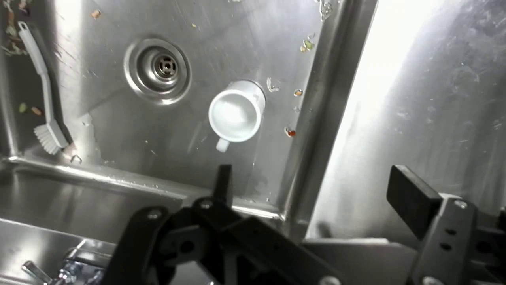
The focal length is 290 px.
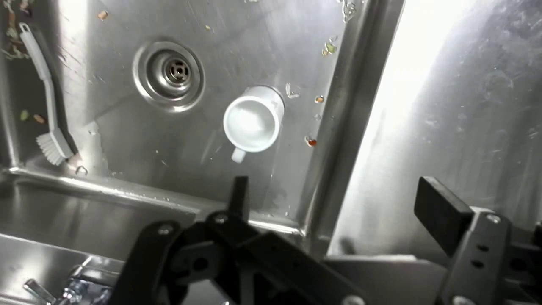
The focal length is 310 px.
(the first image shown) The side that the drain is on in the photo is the left.
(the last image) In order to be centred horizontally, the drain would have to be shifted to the right.
